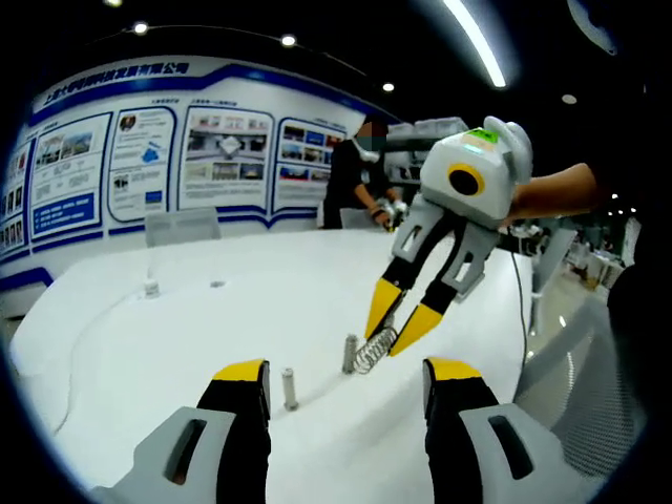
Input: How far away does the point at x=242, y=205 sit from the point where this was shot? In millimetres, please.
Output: around 2050 millimetres
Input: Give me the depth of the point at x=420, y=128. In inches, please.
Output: around 86.9 inches
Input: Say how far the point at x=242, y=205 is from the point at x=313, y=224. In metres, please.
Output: around 0.931 metres
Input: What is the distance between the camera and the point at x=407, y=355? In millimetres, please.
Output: around 304 millimetres
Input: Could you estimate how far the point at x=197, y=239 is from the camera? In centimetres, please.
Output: around 96.0 centimetres
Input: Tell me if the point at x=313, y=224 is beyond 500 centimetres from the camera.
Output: nope
